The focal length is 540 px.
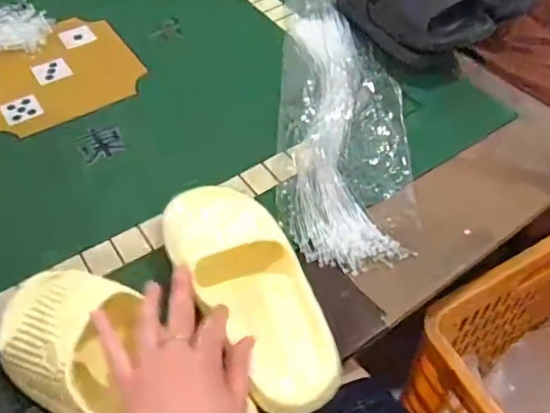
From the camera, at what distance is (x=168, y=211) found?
0.574m

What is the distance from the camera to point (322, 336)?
0.463 metres

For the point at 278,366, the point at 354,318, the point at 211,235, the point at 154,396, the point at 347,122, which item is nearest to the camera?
the point at 154,396

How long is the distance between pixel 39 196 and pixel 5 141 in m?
0.080

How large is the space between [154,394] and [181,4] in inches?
24.83

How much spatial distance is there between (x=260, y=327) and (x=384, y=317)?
0.116 m

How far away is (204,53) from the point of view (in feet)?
2.547

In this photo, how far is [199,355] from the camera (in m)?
0.430

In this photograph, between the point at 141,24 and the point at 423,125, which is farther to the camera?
the point at 141,24

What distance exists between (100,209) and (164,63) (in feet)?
0.732

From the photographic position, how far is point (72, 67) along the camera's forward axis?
766 mm

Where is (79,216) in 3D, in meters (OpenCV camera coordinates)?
(-0.248, 0.012, 0.708)

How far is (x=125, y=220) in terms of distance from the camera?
28.26 inches

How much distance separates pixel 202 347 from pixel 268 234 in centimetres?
14.5

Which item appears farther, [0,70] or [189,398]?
[0,70]

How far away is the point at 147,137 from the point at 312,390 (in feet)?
1.408

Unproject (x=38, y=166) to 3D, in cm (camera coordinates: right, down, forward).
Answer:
(-29.6, -5.1, 69.9)

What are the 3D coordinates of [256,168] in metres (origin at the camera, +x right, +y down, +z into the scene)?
(-0.020, -0.044, 0.622)

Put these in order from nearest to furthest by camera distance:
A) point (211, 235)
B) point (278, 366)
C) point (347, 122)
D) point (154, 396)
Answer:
point (154, 396) → point (278, 366) → point (211, 235) → point (347, 122)

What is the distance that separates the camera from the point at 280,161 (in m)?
0.615

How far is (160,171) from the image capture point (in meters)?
0.730

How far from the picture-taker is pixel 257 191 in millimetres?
597

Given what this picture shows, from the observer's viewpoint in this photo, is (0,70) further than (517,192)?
Yes
